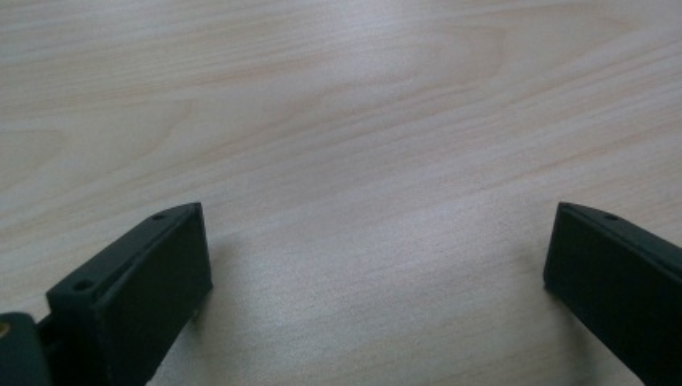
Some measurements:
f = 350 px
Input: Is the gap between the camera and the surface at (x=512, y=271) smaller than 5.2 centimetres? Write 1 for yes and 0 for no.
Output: 0
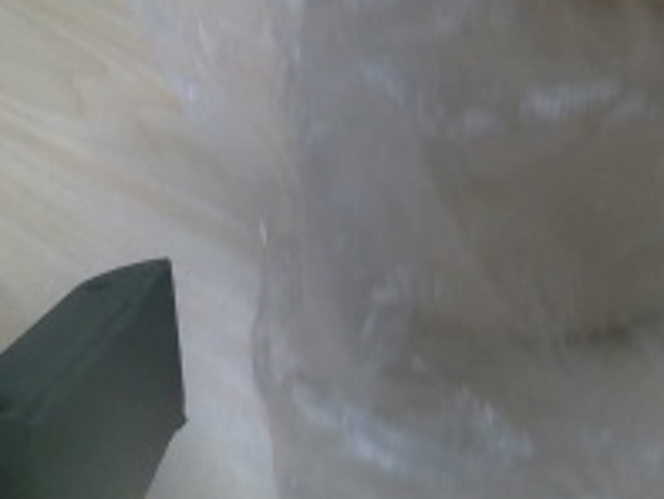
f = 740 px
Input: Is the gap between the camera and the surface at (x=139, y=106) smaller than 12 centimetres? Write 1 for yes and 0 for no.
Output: 0
